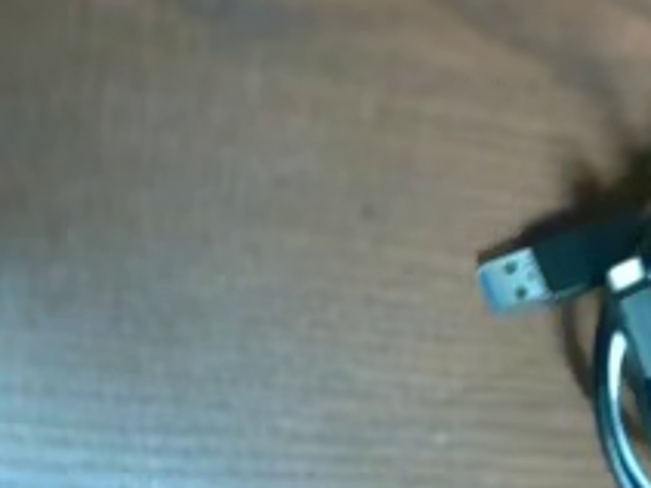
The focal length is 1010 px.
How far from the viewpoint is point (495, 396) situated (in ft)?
0.759

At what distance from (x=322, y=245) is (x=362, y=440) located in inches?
1.77

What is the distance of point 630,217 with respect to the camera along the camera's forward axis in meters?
0.224

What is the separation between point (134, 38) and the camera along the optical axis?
199 mm

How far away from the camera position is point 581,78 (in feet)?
0.742

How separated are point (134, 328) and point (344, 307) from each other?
0.043 meters

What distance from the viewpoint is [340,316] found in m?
0.219

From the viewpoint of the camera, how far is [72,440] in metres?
0.208

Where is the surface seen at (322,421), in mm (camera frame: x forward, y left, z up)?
(221, 0, -39)

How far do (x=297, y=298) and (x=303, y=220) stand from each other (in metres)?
0.016

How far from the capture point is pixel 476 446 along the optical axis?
23.2 centimetres

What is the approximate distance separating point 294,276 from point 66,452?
57mm

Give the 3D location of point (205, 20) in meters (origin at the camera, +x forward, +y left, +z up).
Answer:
(0.202, 0.023, 0.044)

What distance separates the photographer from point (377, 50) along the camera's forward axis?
0.212 m

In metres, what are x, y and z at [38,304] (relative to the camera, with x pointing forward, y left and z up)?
(0.202, 0.054, -0.012)

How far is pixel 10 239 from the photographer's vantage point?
7.84 inches

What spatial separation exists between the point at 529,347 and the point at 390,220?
4.7cm
